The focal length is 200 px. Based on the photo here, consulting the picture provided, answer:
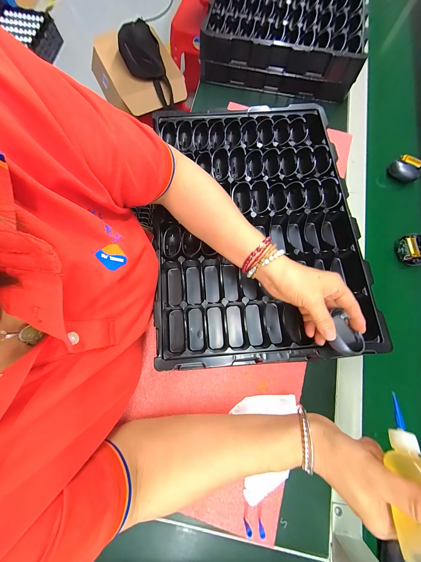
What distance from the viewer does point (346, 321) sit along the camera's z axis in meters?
0.26

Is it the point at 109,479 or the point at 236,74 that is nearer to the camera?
the point at 109,479

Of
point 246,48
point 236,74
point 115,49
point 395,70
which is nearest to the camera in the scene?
point 246,48

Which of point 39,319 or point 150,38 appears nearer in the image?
point 39,319

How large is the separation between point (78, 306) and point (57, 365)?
0.05 meters

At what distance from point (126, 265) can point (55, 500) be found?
19.2 cm

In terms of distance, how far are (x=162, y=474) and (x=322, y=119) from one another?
0.61 m

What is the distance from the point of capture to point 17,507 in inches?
5.10

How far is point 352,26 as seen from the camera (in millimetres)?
423

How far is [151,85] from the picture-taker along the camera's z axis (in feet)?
2.42

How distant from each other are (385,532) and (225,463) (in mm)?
137

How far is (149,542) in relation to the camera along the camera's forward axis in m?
0.27

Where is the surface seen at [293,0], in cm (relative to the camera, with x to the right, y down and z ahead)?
(18.1, -60.8, 43.5)

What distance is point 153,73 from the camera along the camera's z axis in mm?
716

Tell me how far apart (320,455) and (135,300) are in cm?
25.1

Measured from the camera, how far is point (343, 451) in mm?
184

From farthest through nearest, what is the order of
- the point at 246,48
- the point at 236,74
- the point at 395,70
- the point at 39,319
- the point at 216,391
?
the point at 395,70, the point at 236,74, the point at 246,48, the point at 216,391, the point at 39,319

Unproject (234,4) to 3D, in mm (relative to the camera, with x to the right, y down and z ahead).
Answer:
(52, -599, 436)

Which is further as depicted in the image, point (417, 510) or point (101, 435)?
point (101, 435)

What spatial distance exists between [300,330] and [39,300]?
1.038 feet

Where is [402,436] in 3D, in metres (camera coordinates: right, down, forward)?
(0.173, 0.140, 0.180)

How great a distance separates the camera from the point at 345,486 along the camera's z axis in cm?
17.9

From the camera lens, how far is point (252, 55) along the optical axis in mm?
407
